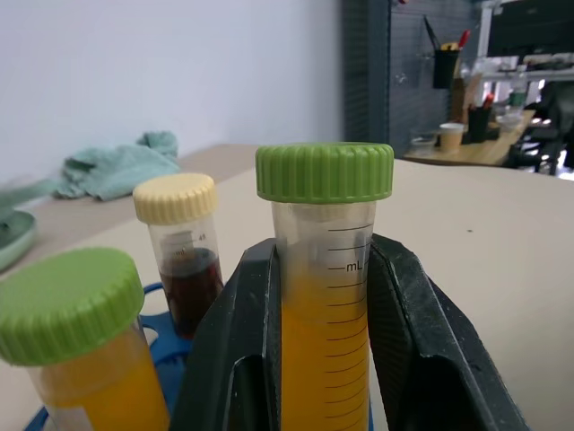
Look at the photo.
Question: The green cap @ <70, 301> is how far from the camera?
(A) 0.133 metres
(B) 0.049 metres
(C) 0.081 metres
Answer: (C) 0.081 metres

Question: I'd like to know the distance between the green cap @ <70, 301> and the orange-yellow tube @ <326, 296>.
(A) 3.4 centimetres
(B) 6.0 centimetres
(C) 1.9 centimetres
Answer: (B) 6.0 centimetres

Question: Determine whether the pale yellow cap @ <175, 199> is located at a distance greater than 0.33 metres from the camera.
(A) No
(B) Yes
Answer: (A) No

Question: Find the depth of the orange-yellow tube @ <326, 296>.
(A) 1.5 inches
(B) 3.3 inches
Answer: (B) 3.3 inches

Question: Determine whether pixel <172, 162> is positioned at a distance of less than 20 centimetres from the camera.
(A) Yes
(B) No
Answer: (B) No

